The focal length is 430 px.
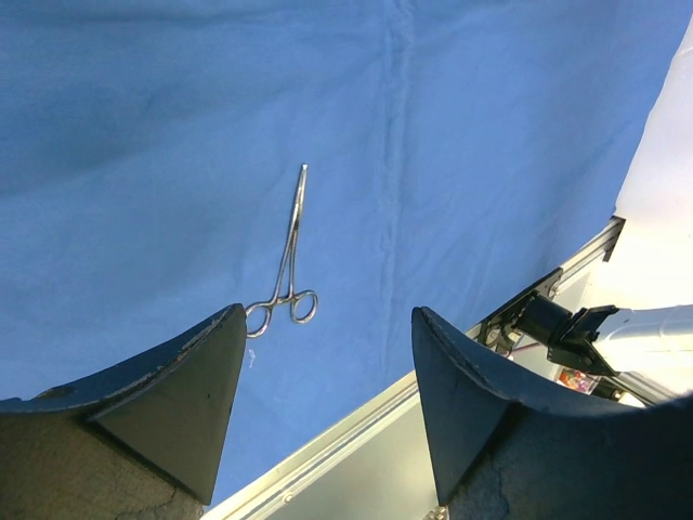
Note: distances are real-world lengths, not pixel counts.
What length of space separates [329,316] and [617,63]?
43.6 cm

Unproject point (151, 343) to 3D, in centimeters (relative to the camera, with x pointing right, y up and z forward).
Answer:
(-11.5, -4.7, 25.3)

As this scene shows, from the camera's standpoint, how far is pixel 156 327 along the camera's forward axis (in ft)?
0.823

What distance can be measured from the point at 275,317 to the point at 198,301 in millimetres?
65

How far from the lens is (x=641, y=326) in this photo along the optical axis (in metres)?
0.465

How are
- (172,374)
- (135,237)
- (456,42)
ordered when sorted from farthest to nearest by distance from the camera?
1. (456,42)
2. (135,237)
3. (172,374)

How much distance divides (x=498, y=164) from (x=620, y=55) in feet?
0.721

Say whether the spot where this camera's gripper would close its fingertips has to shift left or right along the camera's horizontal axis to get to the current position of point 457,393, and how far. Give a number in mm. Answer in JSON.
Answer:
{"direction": "right", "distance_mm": 29}

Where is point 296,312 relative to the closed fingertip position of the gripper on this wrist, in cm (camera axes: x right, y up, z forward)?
(-3.1, -1.9, 17.2)

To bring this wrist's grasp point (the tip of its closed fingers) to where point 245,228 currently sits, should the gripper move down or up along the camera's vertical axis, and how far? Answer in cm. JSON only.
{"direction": "up", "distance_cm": 3.9}

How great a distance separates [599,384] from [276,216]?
806 mm

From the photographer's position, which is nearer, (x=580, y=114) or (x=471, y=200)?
(x=471, y=200)

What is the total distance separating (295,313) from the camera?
32.2cm

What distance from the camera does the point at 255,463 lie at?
0.378m

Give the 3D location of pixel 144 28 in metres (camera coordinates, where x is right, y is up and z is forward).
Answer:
(-0.085, 0.101, 0.180)

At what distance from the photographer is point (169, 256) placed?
23.5 centimetres

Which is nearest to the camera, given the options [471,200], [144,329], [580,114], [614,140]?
[144,329]

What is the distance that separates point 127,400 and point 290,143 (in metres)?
0.205

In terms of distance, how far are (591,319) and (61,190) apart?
584 mm

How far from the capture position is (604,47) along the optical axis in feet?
1.437

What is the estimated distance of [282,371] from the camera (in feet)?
1.126

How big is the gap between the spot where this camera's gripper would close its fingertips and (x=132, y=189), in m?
0.126

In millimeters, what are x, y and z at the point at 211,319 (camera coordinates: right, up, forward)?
(-40, -16, 128)

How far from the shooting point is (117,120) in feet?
0.620

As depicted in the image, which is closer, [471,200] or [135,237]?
[135,237]

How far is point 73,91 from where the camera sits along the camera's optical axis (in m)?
0.174

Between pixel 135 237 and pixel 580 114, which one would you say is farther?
pixel 580 114
